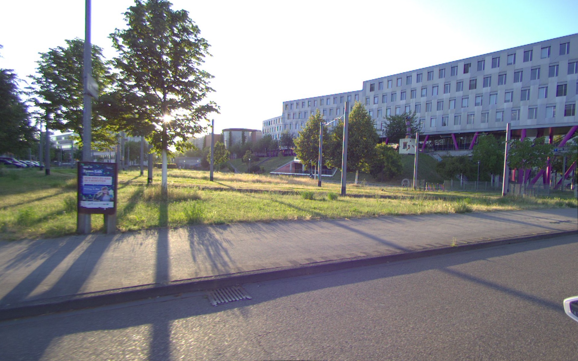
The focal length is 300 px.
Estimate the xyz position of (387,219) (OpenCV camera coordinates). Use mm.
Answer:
(3175, 1151, 9735)

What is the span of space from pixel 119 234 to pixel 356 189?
21852 millimetres

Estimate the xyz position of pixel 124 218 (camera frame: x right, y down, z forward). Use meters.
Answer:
(-4.18, 0.87, 7.44)

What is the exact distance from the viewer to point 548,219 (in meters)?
11.8

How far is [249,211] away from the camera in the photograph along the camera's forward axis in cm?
968

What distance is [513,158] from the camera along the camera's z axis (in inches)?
796

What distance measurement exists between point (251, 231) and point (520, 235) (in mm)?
7752

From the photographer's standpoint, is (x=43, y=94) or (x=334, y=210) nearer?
(x=334, y=210)

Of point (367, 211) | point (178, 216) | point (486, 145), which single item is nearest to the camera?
point (178, 216)

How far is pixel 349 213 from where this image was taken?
1018 cm

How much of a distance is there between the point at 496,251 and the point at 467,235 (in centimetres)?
113

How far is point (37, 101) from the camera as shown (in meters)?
16.9

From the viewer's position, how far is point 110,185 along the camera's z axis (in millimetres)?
6050

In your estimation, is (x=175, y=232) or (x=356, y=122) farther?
(x=356, y=122)

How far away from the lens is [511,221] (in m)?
11.1

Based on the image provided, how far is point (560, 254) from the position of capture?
6.61 m

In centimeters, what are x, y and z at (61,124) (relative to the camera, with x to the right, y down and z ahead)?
(-1266, -306, 1632)

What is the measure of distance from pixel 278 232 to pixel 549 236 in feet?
27.2

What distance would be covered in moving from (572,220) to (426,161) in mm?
49446

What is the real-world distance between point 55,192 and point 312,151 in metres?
30.8

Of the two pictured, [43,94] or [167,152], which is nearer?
[167,152]

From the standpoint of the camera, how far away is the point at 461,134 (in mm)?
71281

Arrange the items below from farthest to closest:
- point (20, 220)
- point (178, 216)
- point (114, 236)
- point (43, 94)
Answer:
point (43, 94) → point (178, 216) → point (20, 220) → point (114, 236)
